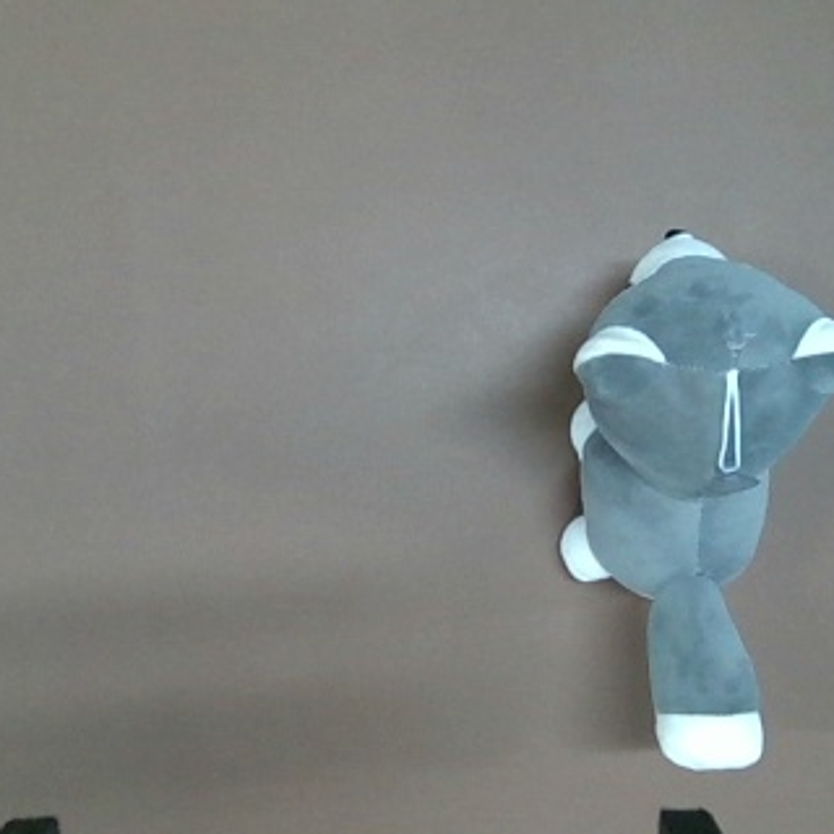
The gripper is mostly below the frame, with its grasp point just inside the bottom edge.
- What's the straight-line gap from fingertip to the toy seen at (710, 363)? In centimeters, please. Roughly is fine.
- 34cm.
